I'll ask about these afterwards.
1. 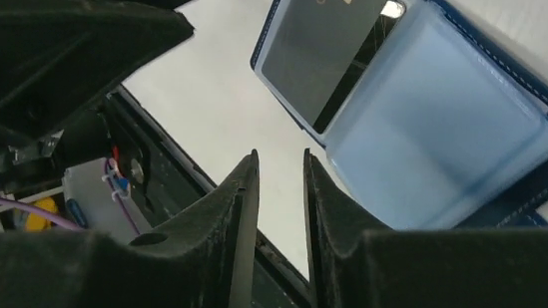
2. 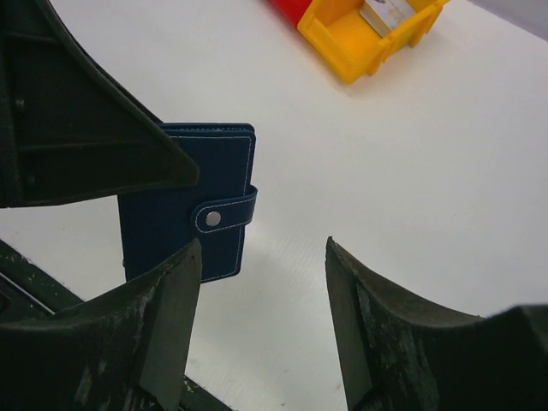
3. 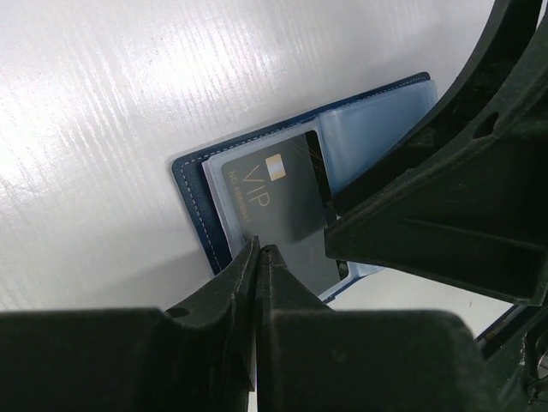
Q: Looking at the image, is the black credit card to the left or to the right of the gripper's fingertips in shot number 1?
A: right
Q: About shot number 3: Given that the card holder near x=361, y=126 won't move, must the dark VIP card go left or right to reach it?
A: right
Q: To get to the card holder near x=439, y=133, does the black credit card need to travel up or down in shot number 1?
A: down
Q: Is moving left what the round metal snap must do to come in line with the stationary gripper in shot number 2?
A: no
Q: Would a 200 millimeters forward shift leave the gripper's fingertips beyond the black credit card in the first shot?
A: yes
